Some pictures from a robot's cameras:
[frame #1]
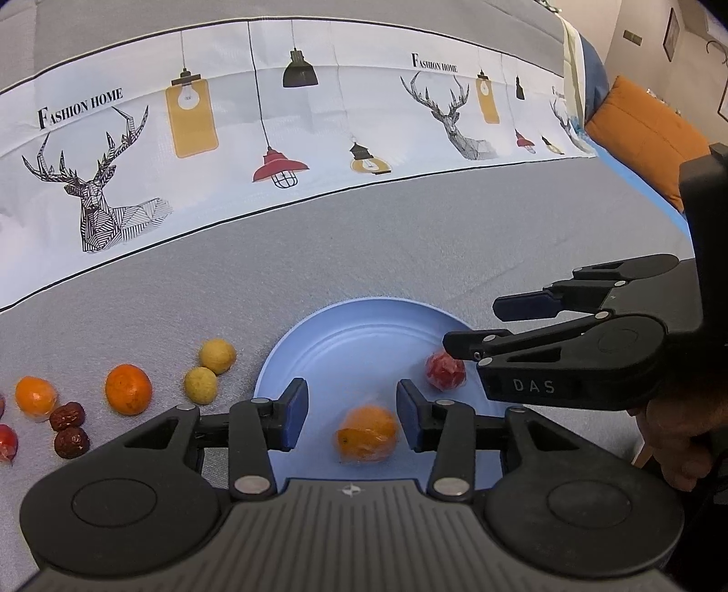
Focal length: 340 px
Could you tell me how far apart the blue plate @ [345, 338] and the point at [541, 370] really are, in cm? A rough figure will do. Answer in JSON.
{"value_cm": 18}
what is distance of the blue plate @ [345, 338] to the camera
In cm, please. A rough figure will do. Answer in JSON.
{"value_cm": 28}
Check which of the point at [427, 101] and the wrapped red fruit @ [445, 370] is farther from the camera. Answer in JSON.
{"value": "point at [427, 101]"}
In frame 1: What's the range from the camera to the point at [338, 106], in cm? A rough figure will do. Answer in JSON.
{"value_cm": 47}
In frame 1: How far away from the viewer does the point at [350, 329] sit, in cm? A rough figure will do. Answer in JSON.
{"value_cm": 28}
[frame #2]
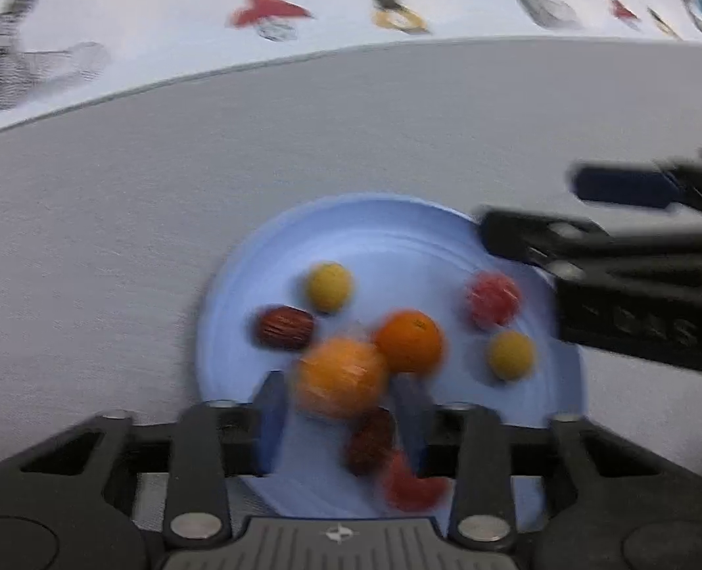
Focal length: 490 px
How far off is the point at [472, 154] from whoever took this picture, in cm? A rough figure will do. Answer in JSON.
{"value_cm": 37}
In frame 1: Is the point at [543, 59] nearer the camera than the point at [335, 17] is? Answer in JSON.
{"value": false}
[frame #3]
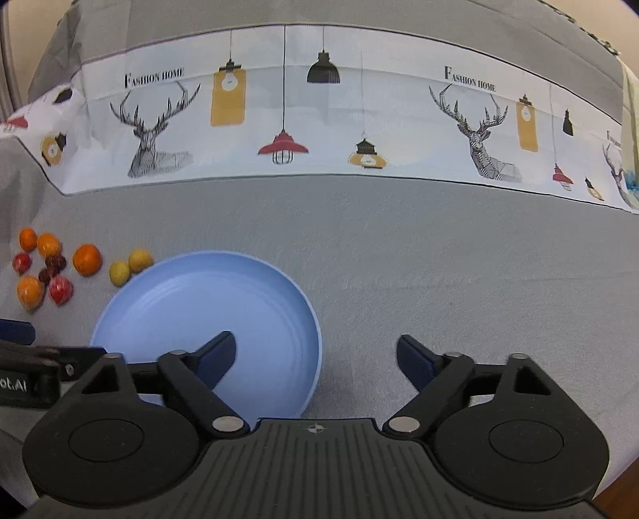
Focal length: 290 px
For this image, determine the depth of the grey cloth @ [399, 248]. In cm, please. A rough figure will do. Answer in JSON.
{"value_cm": 33}
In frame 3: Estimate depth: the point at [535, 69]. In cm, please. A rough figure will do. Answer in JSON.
{"value_cm": 44}
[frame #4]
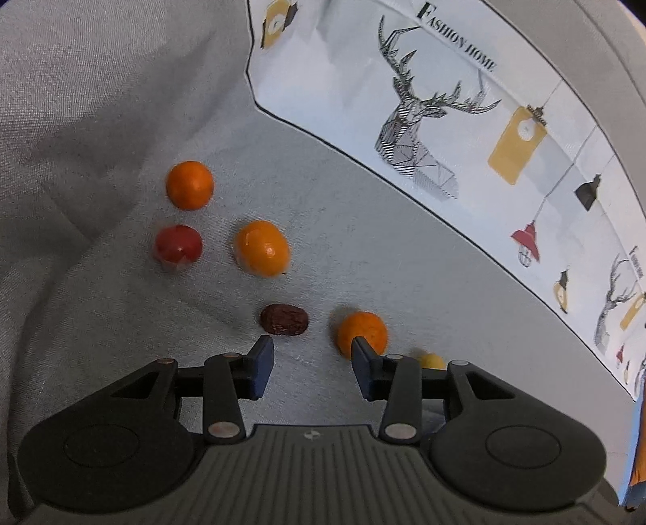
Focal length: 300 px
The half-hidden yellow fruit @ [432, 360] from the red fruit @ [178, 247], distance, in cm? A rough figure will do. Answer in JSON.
{"value_cm": 22}
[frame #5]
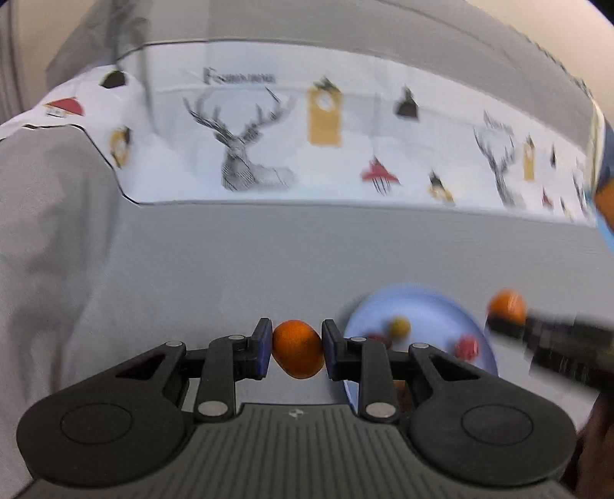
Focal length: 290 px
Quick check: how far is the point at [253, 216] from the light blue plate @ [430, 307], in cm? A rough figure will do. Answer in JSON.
{"value_cm": 27}
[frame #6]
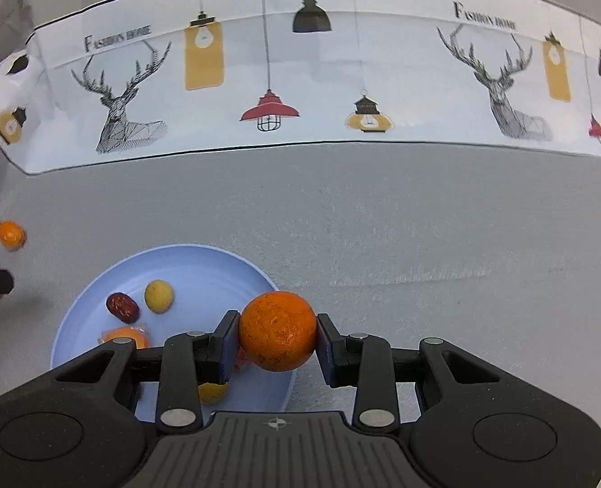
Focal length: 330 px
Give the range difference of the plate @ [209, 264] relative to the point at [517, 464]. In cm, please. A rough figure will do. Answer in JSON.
{"value_cm": 24}
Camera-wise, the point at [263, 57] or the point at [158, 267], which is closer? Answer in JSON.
{"value": "point at [158, 267]"}
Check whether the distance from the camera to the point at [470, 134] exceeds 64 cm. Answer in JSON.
{"value": false}
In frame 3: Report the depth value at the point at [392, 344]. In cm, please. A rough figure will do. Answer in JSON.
{"value_cm": 25}
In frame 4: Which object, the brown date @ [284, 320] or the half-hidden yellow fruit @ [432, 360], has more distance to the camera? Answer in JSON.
{"value": "half-hidden yellow fruit"}
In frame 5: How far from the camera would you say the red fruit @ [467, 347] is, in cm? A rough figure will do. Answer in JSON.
{"value_cm": 28}
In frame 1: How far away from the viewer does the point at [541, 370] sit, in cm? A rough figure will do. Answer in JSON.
{"value_cm": 12}
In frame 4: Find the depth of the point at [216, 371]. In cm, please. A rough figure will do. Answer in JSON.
{"value_cm": 9}
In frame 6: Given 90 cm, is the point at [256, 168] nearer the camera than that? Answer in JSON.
{"value": true}
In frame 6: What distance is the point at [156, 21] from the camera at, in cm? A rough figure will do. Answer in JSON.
{"value_cm": 43}
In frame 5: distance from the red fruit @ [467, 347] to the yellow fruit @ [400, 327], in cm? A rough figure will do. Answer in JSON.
{"value_cm": 9}
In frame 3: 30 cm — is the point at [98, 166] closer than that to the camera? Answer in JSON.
{"value": false}
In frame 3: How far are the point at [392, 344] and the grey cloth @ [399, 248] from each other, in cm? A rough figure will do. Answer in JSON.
{"value_cm": 13}
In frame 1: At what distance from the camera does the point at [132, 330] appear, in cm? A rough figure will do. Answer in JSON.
{"value_cm": 26}
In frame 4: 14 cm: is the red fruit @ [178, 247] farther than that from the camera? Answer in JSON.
{"value": true}
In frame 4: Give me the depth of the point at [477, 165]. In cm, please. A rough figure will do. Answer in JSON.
{"value_cm": 35}
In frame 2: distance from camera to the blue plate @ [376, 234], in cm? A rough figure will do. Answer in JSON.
{"value_cm": 29}
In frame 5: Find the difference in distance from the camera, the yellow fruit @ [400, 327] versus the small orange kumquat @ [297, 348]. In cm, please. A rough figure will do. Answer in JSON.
{"value_cm": 16}
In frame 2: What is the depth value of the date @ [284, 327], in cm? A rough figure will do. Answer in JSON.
{"value_cm": 24}
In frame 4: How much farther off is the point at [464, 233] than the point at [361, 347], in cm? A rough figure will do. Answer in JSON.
{"value_cm": 21}
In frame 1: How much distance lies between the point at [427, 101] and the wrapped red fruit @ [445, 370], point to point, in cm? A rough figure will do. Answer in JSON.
{"value_cm": 54}
